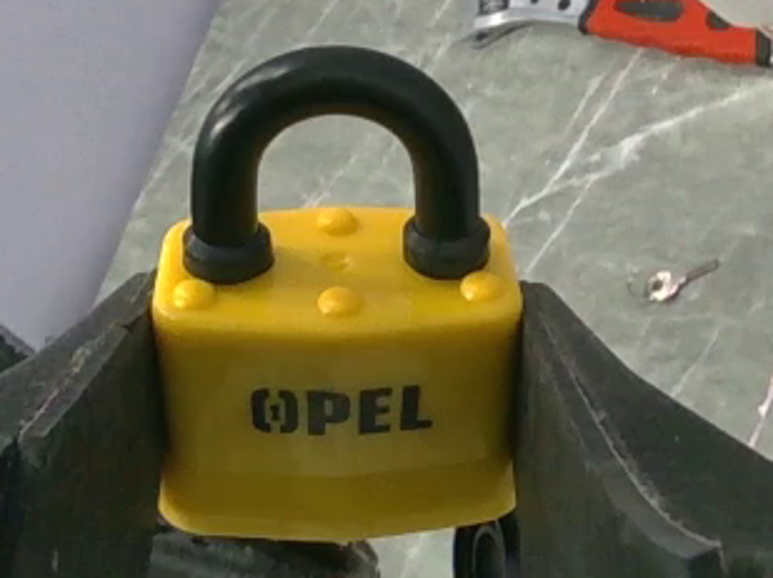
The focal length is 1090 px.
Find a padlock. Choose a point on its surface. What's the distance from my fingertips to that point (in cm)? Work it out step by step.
Where the fingertips would meet: at (342, 304), depth ≈ 14.9 cm
Padlock: at (338, 309), depth ≈ 12.6 cm
Ahead = object depth - fingertip depth = 12.6 - 14.9 = -2.3 cm
Right of the fingertips ≈ 0.0 cm
Down from the fingertips ≈ -0.2 cm
Straight-line distance = √(ahead² + right² + down²) = √((-2.3)² + 0.0² + (-0.2)²) = 2.3 cm
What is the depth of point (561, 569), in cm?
9.5
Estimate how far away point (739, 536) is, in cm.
6.6
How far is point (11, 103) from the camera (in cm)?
76.1
